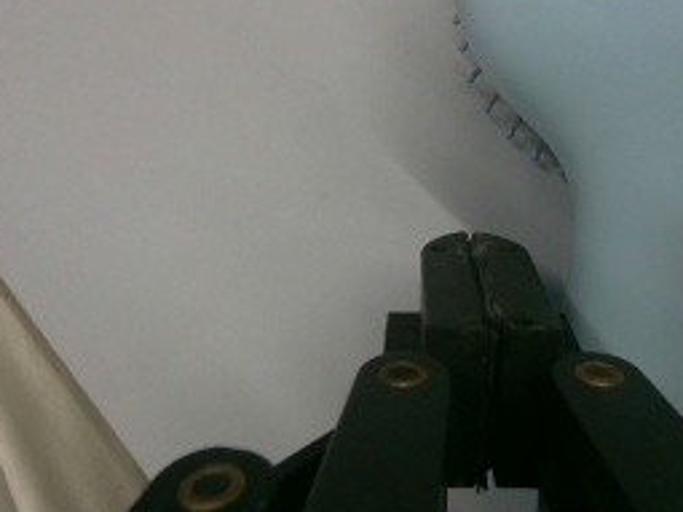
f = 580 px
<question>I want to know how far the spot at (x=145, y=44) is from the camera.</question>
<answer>The depth at the spot at (x=145, y=44) is 14.9cm.</answer>
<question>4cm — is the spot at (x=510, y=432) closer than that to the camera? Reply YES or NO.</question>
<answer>NO</answer>
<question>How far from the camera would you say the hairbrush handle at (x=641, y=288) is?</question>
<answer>The camera is separated from the hairbrush handle at (x=641, y=288) by 8.9cm.</answer>
